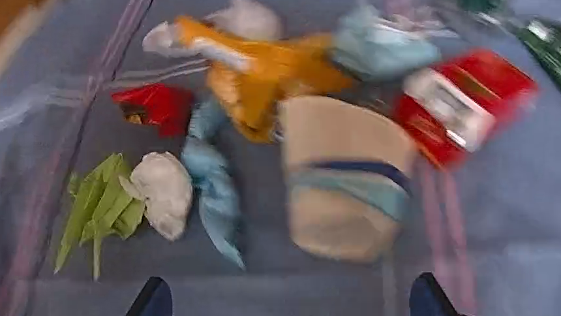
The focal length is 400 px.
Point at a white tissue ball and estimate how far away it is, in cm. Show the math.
Pixel: (165, 194)
Opposite edges: (142, 160), (186, 223)
Apparent span = √((186 - 142)² + (223 - 160)²) = 77 px
True span ≈ 5.4 cm
Depth = focal length · true span / apparent span = 400 · 5.4 / 77 = 28.1 cm
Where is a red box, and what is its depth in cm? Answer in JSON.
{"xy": [463, 99], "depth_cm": 25.0}
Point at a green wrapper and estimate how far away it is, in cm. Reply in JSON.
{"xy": [101, 204], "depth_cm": 26.9}
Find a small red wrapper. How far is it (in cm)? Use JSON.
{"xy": [152, 102], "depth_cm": 31.5}
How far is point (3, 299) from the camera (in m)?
0.275
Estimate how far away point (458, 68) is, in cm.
26.8
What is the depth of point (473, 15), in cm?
28.2
